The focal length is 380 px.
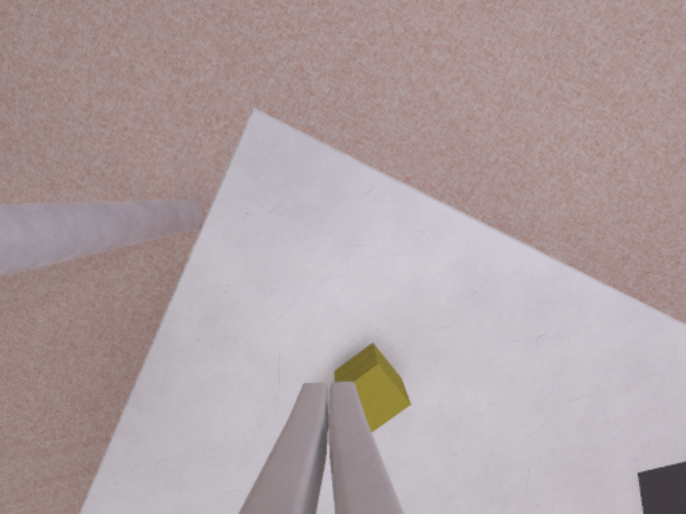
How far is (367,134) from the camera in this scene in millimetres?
1057

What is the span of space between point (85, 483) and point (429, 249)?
4.829 feet

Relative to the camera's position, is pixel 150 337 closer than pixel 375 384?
No

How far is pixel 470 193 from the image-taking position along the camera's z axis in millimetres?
1088

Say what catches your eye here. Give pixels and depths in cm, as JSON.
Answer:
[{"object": "cube", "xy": [375, 386], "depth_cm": 27.6}]

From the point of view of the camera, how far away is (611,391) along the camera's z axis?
324 millimetres

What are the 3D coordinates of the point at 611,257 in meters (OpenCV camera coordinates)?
(0.796, 0.002, 1.125)

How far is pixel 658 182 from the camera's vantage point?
1.09m

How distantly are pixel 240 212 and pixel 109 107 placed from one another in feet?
3.28

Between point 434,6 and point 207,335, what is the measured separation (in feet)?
3.51

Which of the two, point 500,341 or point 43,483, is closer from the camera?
point 500,341

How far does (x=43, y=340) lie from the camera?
113.6 centimetres

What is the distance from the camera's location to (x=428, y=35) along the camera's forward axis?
3.343 ft

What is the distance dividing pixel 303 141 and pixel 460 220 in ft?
0.45

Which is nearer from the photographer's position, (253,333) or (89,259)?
(253,333)

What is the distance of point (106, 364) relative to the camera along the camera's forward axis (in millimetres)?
1152

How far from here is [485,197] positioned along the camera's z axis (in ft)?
3.58

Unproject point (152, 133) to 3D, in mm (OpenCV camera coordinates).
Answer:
(-526, -342, 1047)
